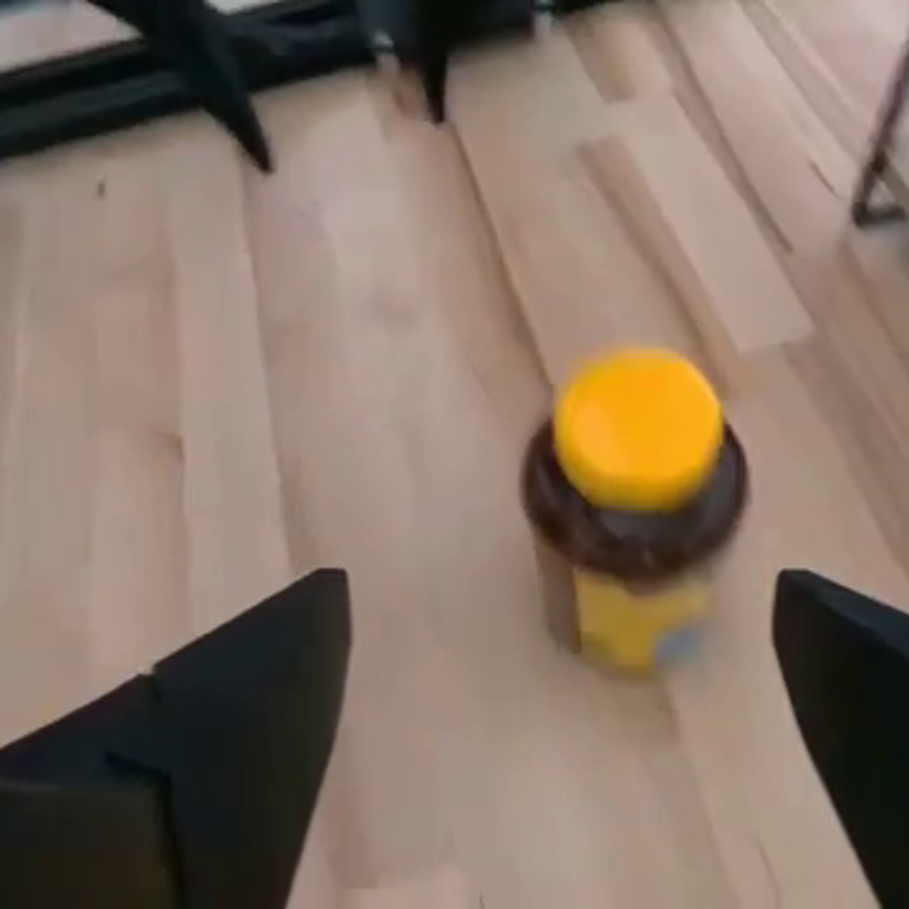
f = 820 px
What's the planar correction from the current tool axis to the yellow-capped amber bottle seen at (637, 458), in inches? right by 1.2 inches / down by 1.0 inches
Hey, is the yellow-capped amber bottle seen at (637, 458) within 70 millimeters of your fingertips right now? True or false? false
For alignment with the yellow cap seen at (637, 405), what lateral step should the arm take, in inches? right by 1.2 inches
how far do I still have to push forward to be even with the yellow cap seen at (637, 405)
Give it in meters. 0.131 meters
